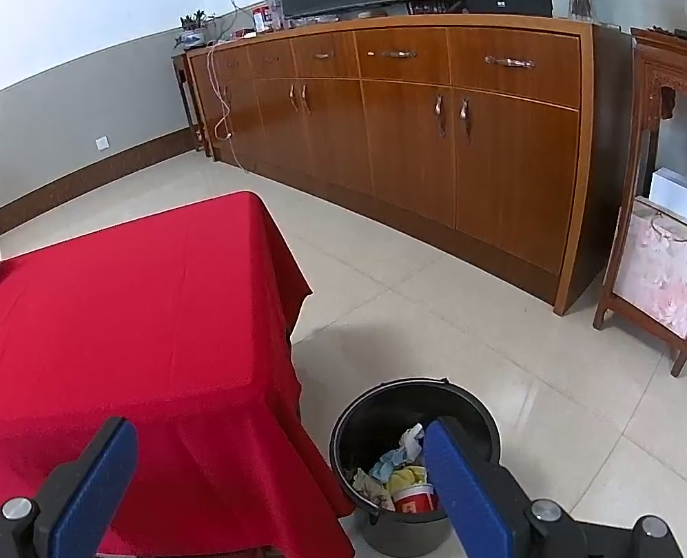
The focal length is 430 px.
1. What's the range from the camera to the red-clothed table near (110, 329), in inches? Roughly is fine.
19 in
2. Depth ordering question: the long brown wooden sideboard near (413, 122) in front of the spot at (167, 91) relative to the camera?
yes
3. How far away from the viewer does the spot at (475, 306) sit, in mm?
1173 mm
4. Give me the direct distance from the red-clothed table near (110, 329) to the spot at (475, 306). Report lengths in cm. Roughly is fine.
97 cm
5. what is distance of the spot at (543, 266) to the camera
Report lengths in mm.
1108 mm
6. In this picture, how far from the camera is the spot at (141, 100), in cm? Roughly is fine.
265 cm
